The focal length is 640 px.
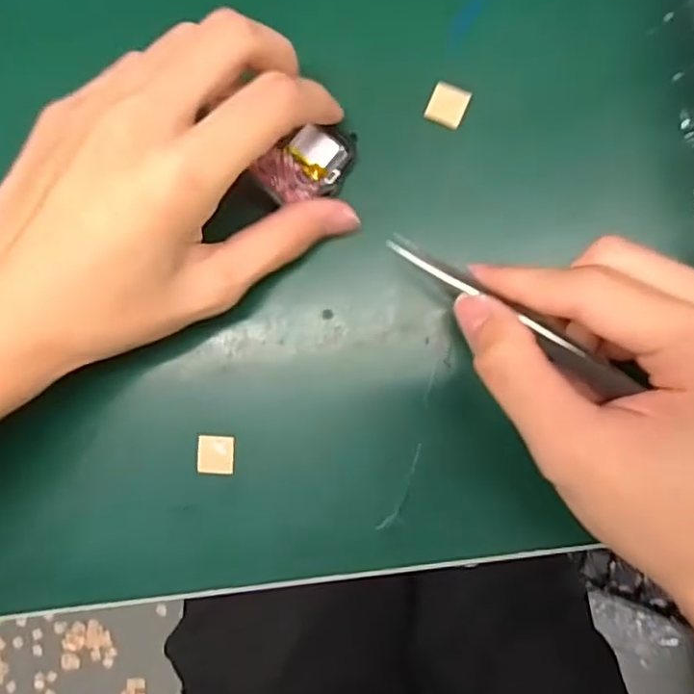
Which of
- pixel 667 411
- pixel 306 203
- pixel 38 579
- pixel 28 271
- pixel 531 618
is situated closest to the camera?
pixel 667 411

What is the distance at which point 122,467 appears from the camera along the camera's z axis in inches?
10.96

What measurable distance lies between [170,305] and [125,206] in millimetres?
43

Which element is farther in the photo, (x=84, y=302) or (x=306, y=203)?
(x=306, y=203)

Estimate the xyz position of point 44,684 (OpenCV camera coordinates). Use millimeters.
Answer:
(-478, 534, 1020)

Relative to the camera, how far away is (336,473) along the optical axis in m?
0.271

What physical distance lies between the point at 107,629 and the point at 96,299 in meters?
0.967

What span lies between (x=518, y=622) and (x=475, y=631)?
2.7 centimetres

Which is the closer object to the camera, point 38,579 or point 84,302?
point 84,302

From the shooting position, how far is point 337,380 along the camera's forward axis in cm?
27.2

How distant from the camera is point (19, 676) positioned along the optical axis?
1.023 metres

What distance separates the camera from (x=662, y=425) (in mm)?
193

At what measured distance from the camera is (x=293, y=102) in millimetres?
219

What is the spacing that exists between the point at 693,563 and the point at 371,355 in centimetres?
13.8

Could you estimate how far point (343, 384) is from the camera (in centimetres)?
27.2

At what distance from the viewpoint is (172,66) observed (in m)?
0.217

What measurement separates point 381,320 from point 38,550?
18.4 centimetres

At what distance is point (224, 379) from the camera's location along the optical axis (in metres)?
0.273

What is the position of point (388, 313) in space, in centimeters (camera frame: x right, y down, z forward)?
(1.8, -1.4, 27.1)

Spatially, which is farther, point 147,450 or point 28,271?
point 147,450

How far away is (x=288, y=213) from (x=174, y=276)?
53 mm

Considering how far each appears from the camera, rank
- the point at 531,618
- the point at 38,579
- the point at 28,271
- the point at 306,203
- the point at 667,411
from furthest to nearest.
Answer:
the point at 531,618, the point at 38,579, the point at 306,203, the point at 28,271, the point at 667,411

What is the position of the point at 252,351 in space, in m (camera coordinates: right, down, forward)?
(-0.040, 0.002, 0.274)
